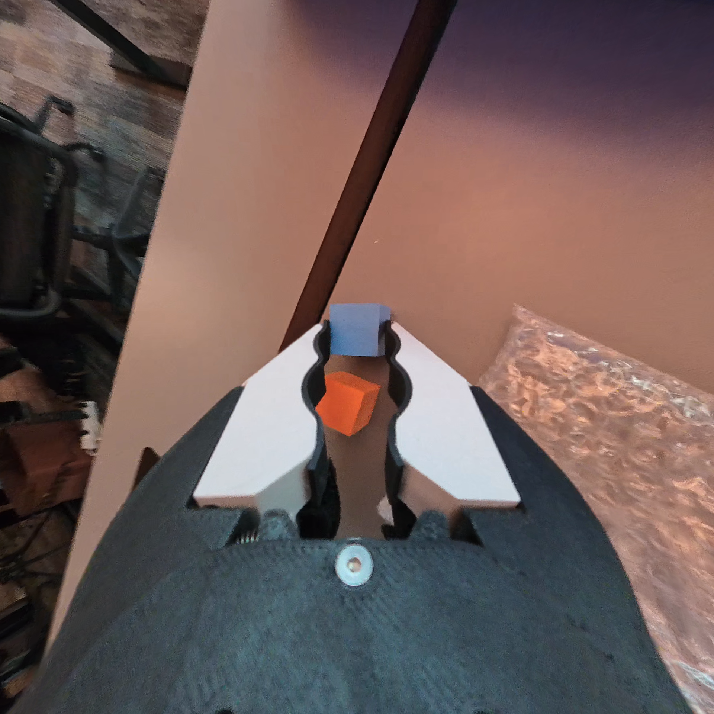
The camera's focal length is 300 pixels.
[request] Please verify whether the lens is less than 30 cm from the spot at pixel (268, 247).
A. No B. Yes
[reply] B
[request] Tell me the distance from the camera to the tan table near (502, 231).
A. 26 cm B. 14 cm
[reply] B
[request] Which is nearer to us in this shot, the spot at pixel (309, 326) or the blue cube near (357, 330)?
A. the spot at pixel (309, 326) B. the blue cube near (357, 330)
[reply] B
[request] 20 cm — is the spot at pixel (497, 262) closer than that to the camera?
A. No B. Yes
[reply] B
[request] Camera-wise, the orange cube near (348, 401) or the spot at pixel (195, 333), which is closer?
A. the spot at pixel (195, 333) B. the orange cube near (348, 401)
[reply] B
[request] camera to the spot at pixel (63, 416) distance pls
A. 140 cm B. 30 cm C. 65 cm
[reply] A
